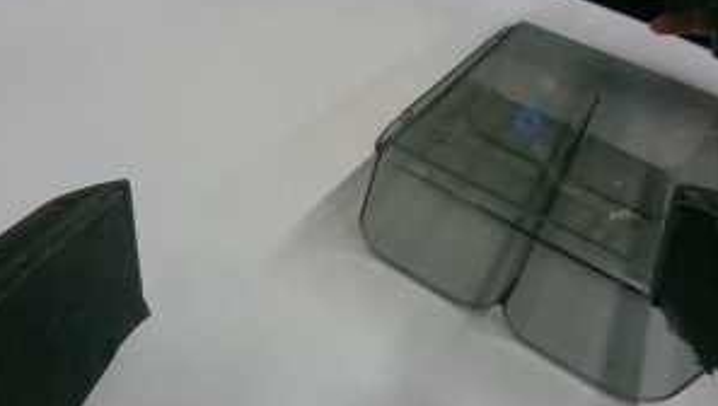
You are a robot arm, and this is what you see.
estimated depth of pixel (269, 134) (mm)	254
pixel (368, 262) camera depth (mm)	207
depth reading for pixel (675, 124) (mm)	298
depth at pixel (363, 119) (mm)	283
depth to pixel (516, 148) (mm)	294
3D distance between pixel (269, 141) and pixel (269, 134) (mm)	6
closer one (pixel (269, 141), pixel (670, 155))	pixel (269, 141)
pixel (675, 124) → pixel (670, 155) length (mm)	20
